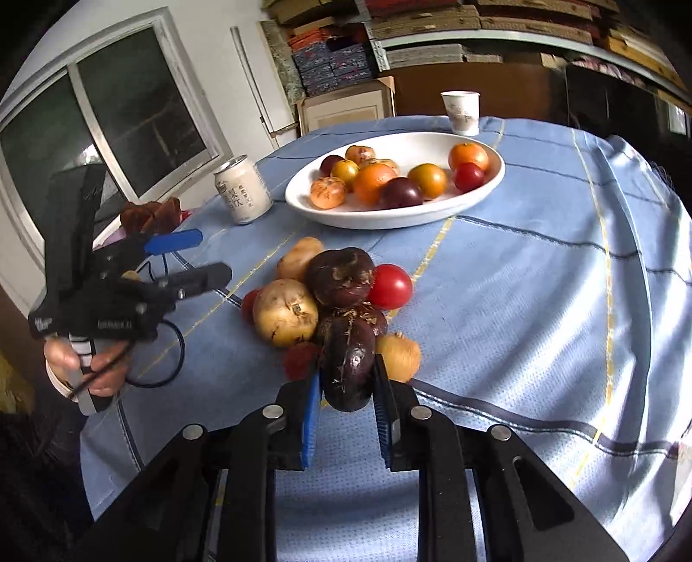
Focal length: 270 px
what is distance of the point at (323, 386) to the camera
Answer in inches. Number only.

4.2

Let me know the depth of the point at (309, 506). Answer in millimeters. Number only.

103

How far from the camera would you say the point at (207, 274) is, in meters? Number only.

0.155

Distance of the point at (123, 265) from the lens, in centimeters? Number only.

16.5

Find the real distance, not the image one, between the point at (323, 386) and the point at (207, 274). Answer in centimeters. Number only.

10.7

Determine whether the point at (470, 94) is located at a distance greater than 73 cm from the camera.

no

